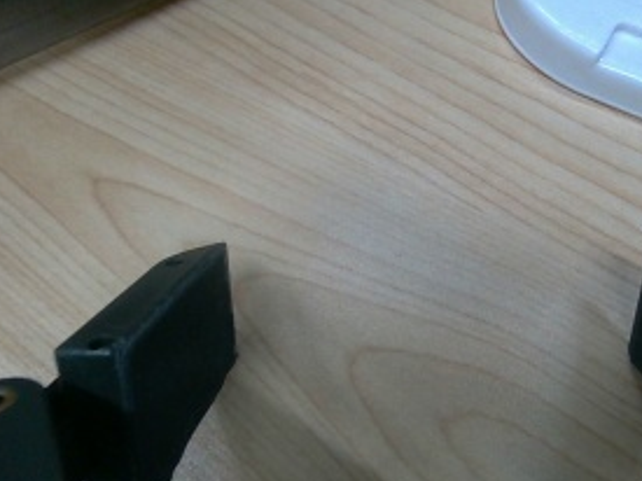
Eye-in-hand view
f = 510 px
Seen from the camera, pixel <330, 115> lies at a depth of 13.1 centimeters.
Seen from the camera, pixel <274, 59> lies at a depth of 14.3 centimeters.
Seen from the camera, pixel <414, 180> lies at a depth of 11.9 centimeters.
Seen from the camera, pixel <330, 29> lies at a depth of 14.7 centimeters.
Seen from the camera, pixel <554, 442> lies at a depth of 8.7 centimeters.
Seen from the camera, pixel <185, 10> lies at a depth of 15.7 centimeters.
